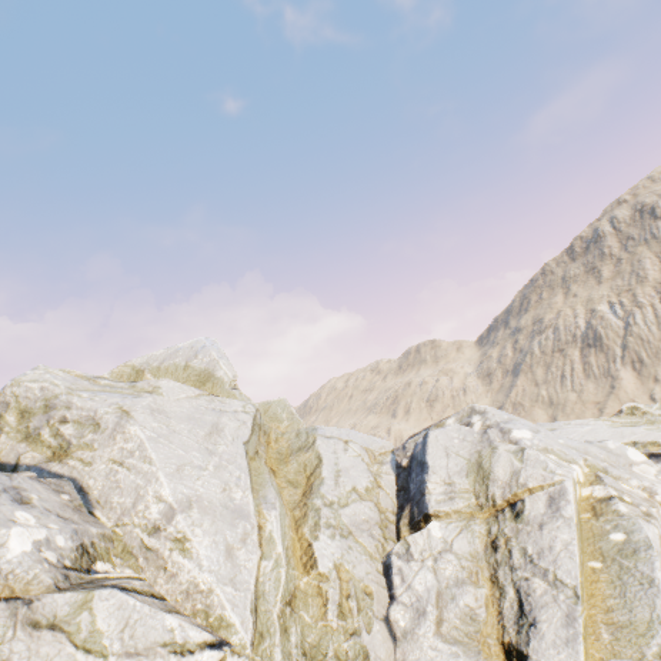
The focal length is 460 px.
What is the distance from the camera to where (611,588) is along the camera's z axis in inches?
383

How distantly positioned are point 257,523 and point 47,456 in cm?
547

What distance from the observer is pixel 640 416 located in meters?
26.1

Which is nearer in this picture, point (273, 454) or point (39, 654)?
point (39, 654)

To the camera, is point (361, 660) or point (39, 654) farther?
point (361, 660)

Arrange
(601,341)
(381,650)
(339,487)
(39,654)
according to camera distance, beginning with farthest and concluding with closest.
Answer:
(601,341) > (339,487) > (381,650) > (39,654)

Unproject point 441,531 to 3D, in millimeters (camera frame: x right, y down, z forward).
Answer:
(2791, 5043, 11879)

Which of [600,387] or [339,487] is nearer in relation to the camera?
[339,487]

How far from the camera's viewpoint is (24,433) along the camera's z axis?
11969 millimetres

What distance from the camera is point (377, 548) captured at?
41.1ft

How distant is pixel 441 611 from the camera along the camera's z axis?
10391mm

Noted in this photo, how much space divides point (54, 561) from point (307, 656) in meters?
5.12

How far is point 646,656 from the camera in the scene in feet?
27.7

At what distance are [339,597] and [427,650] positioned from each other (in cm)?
203

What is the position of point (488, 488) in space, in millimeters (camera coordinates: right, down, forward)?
(4205, 4192, 12500)

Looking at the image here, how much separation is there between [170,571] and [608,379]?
226 feet

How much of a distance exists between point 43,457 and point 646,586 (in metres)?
13.6

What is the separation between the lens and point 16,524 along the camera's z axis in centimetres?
858

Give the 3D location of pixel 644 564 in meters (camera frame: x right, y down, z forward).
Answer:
(6.49, 4.82, 9.85)

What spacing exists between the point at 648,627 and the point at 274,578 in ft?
23.3

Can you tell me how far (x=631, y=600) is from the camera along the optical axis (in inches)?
369

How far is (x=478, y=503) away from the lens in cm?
1244

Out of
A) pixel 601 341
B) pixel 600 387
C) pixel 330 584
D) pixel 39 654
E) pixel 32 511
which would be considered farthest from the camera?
pixel 601 341
